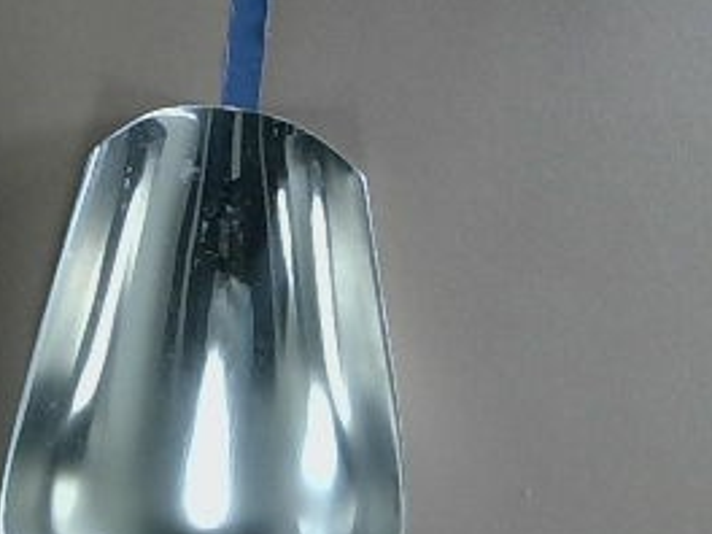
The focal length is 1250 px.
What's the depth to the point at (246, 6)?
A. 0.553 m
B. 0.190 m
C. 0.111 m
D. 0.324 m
D
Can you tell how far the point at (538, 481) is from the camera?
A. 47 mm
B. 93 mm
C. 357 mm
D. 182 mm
C
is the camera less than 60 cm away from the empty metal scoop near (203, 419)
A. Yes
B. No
A
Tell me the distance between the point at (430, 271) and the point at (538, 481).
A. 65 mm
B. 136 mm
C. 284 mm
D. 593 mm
A
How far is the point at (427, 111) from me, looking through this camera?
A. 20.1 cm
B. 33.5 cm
B
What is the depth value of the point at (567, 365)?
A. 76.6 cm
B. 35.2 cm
B
